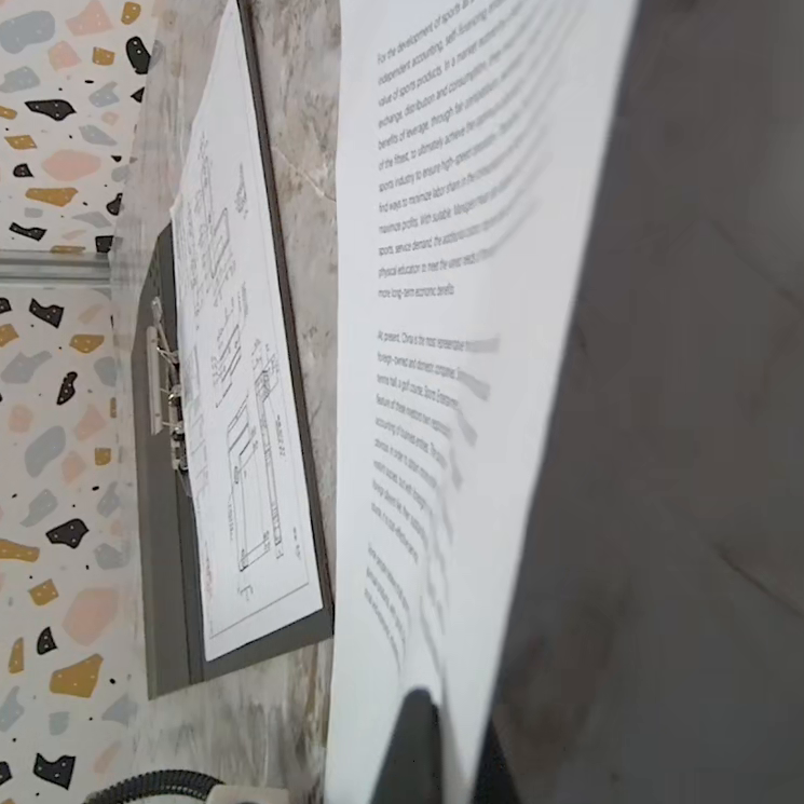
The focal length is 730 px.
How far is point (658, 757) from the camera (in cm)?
12.9
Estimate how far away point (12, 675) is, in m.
0.79
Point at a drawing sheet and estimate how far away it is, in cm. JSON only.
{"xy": [259, 573], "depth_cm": 33.8}
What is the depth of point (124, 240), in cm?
82.6
